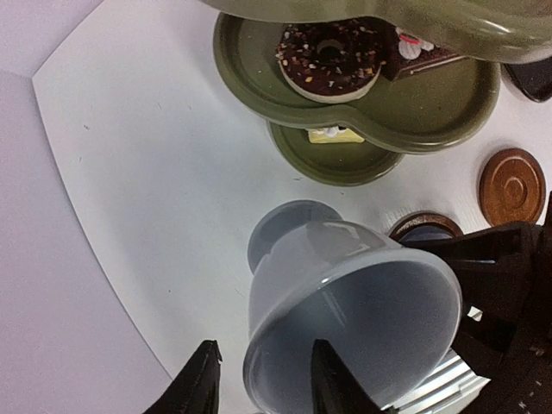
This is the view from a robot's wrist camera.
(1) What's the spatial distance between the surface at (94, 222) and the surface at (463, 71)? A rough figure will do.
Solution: 0.48 meters
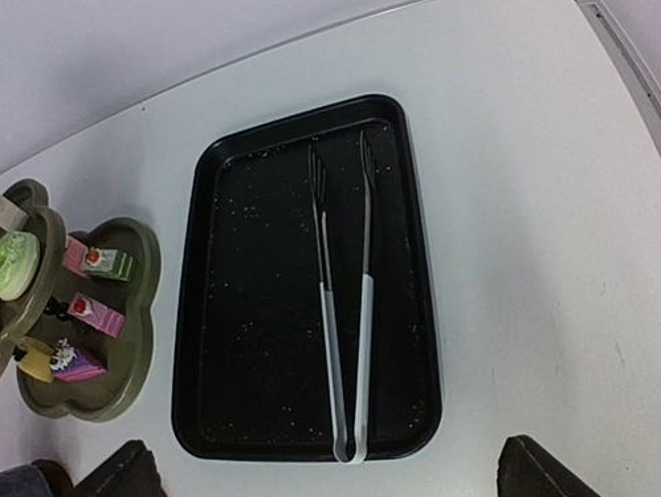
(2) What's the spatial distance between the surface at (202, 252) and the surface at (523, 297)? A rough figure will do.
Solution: 0.32 meters
